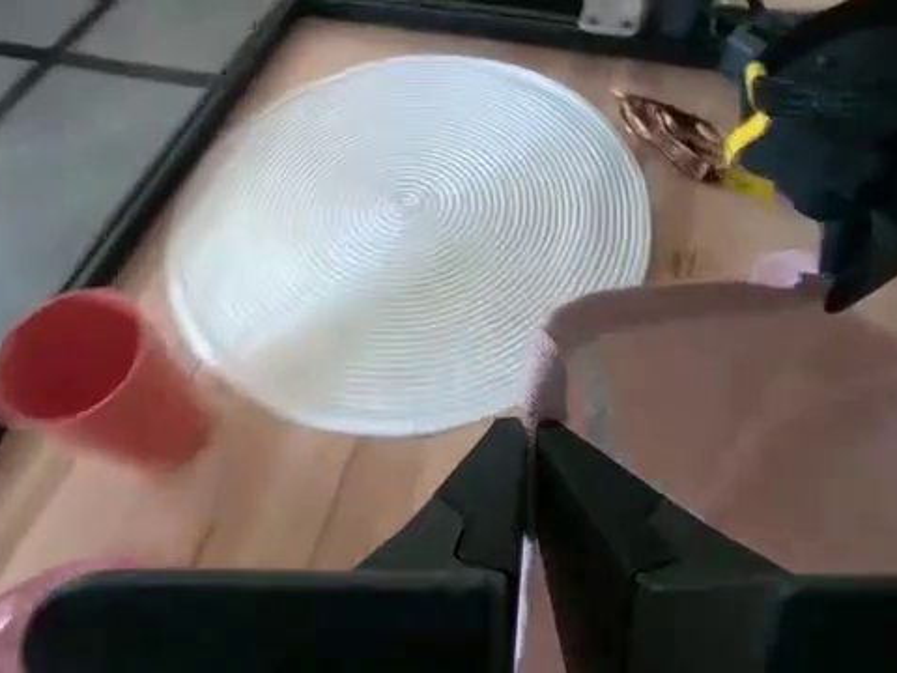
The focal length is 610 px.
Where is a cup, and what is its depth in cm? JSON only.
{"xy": [88, 384], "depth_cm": 34.8}
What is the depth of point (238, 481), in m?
0.371
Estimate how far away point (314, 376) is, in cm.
40.4
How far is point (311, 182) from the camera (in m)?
0.493
